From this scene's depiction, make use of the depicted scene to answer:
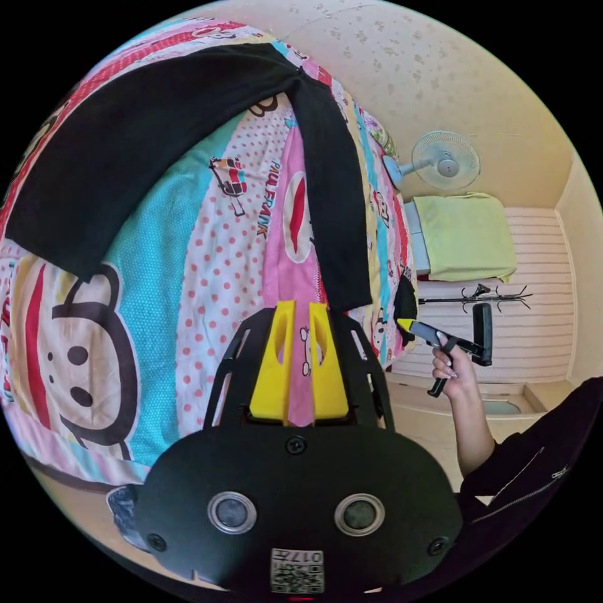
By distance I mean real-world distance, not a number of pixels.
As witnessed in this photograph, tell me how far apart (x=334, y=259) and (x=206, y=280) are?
0.26 meters

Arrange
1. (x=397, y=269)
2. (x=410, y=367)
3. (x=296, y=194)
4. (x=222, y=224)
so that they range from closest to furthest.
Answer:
(x=222, y=224) → (x=296, y=194) → (x=397, y=269) → (x=410, y=367)

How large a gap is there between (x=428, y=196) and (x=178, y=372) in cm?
247.5

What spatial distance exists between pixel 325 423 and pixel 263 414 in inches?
0.96

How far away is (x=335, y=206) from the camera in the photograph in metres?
0.37

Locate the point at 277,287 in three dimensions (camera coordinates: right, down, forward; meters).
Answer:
(-0.039, -0.030, 0.259)

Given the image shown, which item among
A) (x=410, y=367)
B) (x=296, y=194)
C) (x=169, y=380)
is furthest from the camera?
(x=410, y=367)

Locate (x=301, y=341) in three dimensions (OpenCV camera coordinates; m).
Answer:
(-0.004, 0.053, 0.275)

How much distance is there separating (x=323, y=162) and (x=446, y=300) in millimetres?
1977

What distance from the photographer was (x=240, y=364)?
0.254ft

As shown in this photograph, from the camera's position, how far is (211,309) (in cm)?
18.5

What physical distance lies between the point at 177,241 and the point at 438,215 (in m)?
2.29

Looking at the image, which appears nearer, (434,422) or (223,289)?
(223,289)

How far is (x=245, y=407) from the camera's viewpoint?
0.205 ft

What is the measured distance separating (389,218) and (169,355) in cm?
90.4

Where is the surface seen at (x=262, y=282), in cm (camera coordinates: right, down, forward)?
(-5.8, -3.4, 24.0)

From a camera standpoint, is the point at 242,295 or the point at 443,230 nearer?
the point at 242,295

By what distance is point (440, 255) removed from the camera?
4.900 feet

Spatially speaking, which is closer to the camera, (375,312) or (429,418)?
(375,312)

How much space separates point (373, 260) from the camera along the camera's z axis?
0.54 metres

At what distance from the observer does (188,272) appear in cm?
16.6

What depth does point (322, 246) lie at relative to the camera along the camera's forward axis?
1.115ft

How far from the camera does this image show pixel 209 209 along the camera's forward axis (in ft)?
0.59
